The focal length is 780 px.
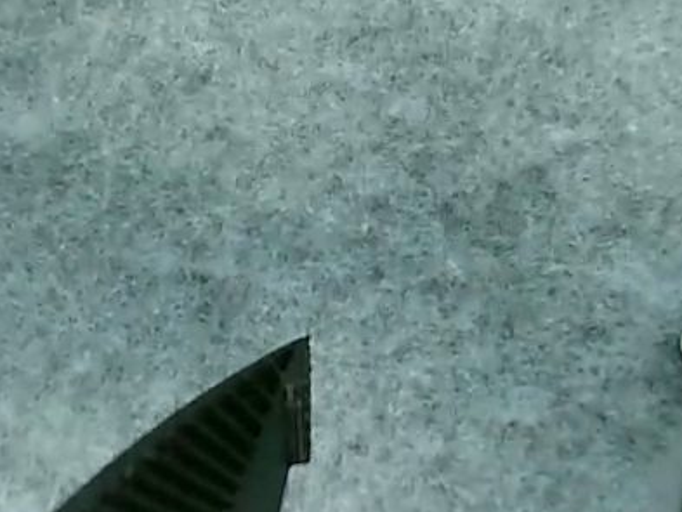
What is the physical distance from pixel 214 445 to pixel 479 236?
0.238 ft

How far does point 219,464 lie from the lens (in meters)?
0.100

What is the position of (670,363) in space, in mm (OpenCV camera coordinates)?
(64, 21, 152)

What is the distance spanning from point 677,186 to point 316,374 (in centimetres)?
7.9

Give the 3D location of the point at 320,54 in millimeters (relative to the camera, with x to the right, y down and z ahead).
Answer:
(-4, -40, 155)

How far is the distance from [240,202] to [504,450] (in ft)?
0.235

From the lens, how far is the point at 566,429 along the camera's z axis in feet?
0.506

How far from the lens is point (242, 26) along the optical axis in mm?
156

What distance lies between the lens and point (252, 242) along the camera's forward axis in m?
0.156

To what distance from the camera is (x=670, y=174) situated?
0.150 metres

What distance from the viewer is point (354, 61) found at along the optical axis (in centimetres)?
15.4

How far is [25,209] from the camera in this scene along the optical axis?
0.160 m

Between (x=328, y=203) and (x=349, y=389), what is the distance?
3.7 cm

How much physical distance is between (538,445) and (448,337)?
0.028 metres

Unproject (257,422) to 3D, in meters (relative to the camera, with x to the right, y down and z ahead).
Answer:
(-0.012, 0.023, 0.109)

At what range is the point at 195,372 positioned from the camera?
0.158 m

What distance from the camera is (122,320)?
159 mm

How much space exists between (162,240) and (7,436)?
5.1 centimetres
